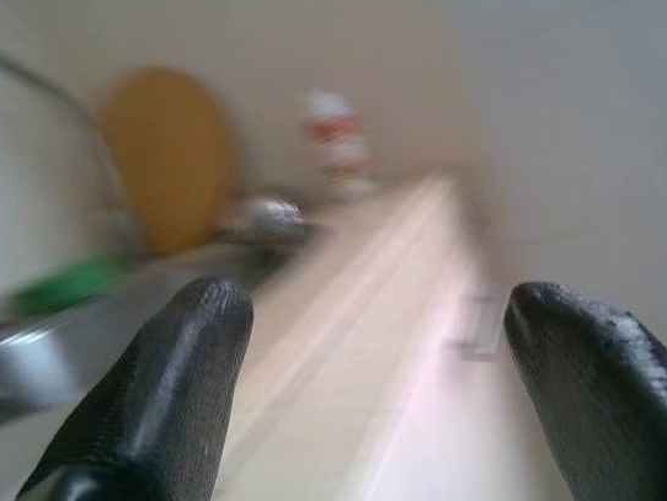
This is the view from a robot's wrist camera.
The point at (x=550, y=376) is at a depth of 3 in.
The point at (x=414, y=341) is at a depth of 14 in.
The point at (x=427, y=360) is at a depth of 15 in.
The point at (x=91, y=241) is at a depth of 33 in.
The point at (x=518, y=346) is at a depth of 4 in.
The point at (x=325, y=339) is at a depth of 10 in.
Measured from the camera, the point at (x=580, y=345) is 3 in away.
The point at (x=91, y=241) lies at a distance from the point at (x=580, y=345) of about 35 in.
